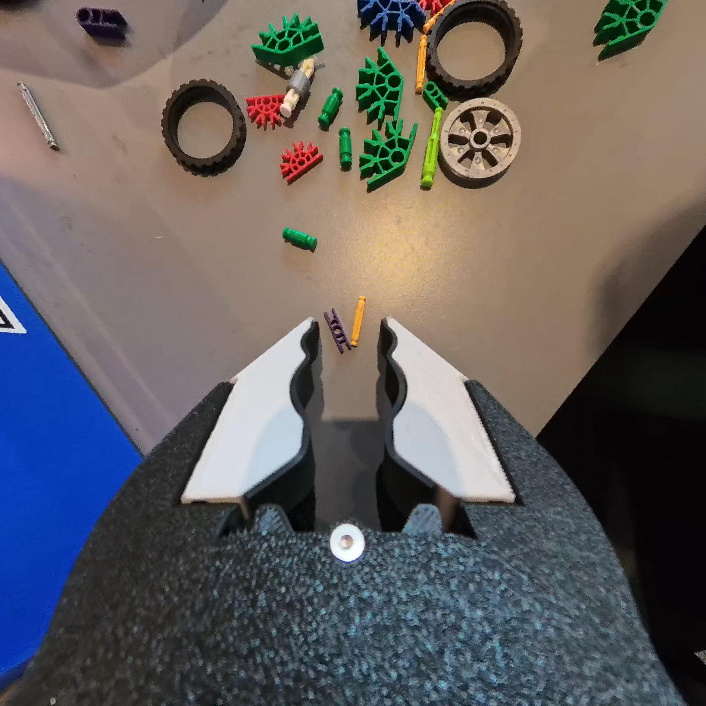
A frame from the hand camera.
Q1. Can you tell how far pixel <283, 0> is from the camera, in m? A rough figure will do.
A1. Roughly 0.16 meters

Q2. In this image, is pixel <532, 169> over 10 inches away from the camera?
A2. No

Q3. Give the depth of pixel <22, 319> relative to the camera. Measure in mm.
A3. Roughly 155 millimeters

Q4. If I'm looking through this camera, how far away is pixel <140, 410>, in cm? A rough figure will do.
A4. Roughly 17 centimeters

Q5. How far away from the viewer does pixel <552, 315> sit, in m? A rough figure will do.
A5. Roughly 0.15 meters

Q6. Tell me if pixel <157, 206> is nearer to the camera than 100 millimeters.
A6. No

